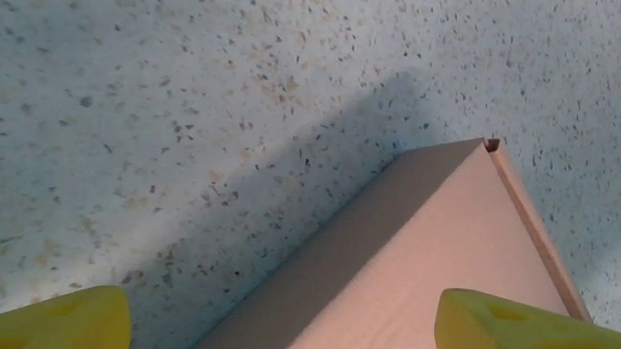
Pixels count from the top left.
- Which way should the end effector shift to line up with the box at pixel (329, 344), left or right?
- right
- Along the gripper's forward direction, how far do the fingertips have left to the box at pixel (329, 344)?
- 1.3 centimeters
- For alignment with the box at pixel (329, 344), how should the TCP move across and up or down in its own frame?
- 1.2 centimeters right, 2.6 centimeters down
